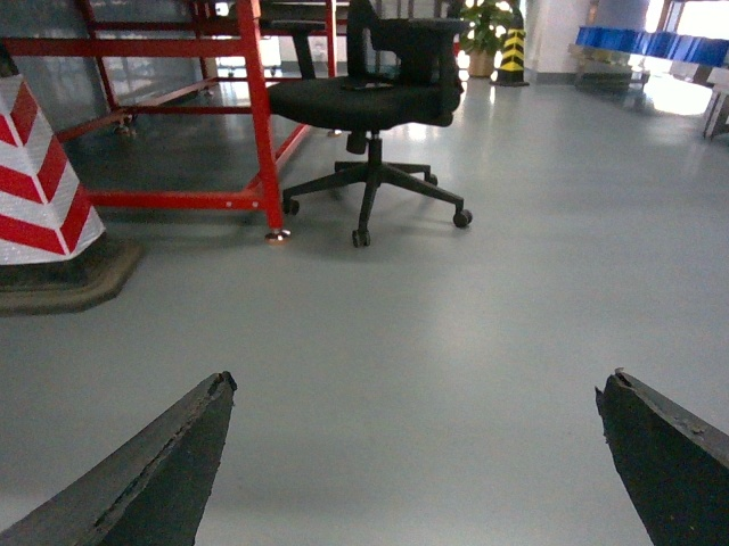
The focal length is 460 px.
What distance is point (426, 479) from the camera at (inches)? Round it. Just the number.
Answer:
29
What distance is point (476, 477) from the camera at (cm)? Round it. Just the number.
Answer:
74
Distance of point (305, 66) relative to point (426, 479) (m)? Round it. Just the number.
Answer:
1.42
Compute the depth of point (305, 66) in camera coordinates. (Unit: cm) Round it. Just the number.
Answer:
160
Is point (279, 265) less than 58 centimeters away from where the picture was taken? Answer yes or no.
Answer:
No
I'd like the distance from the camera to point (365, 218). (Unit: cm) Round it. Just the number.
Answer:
139
